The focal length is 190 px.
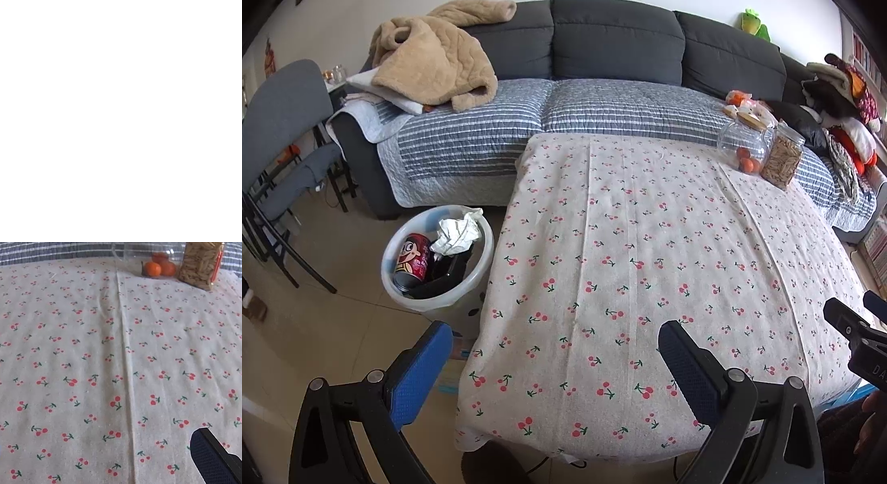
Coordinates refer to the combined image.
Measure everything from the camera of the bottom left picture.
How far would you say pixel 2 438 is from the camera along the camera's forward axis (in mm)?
213

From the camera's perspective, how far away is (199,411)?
257 mm

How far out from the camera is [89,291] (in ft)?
1.40

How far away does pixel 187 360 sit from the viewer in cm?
31.5

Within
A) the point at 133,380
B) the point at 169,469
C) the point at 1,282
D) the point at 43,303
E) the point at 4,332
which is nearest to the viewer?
the point at 169,469

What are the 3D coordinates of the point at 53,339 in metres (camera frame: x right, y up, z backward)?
(-0.101, 0.035, -0.328)

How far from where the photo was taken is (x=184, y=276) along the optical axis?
1.571 ft

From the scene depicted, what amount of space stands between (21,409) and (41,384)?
0.04 meters

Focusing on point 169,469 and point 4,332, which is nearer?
point 169,469

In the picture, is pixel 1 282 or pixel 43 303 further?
pixel 1 282

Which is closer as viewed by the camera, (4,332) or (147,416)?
(147,416)

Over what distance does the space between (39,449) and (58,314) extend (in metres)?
0.24

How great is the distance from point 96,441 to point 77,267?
0.42m

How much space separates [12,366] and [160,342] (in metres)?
0.22

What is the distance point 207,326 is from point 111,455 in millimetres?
279

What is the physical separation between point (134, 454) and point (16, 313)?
12.16 inches

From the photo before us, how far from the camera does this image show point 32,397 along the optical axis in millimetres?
256

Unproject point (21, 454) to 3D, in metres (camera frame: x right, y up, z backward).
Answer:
(-0.102, -0.096, -0.205)

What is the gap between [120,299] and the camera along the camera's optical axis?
0.41 meters

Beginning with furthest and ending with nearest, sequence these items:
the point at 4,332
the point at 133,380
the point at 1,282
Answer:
1. the point at 1,282
2. the point at 4,332
3. the point at 133,380

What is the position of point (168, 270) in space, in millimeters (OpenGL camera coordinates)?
(112, 211, -479)

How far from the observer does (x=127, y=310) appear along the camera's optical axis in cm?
38.4

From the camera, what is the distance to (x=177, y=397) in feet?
0.88
